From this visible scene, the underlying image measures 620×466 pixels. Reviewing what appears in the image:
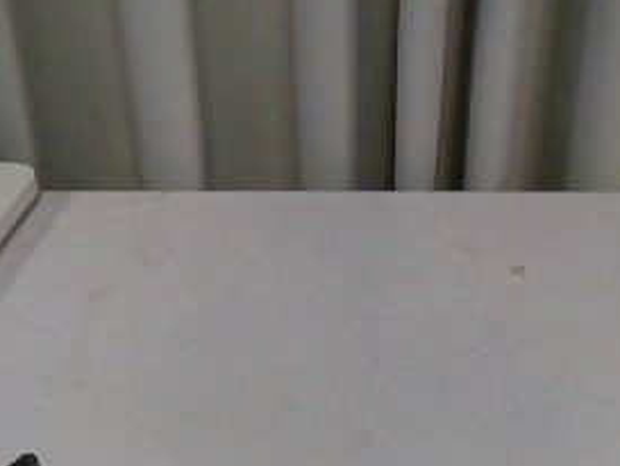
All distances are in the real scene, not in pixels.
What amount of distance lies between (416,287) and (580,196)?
150 mm

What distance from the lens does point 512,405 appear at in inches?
14.95

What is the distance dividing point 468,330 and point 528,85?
19.5cm

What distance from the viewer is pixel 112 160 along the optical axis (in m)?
0.623

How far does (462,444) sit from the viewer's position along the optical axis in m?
0.361

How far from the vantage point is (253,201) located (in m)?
0.563

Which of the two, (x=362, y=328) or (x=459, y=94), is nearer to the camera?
(x=362, y=328)

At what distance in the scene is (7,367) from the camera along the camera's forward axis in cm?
41.6

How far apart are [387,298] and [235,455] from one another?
0.433ft

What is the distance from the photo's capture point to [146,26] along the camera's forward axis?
55.4 cm

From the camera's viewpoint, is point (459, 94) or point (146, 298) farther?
point (459, 94)

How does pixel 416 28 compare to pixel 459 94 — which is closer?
pixel 416 28

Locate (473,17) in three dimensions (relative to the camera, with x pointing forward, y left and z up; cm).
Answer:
(54.6, -9.8, 12.9)

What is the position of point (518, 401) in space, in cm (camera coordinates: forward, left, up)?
(38.2, -8.9, -7.2)

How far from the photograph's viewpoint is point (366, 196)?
0.565 m

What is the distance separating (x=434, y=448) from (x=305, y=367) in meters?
0.076

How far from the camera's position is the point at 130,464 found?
35.6cm

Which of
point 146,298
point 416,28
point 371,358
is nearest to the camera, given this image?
point 371,358

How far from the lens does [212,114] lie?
59.5cm

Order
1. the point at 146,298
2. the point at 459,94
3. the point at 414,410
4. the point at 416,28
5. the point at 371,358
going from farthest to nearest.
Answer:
1. the point at 459,94
2. the point at 416,28
3. the point at 146,298
4. the point at 371,358
5. the point at 414,410

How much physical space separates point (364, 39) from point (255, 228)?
13.4 cm

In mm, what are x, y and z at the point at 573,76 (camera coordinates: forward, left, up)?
(561, -163, 96)

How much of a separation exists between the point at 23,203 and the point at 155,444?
0.233 m
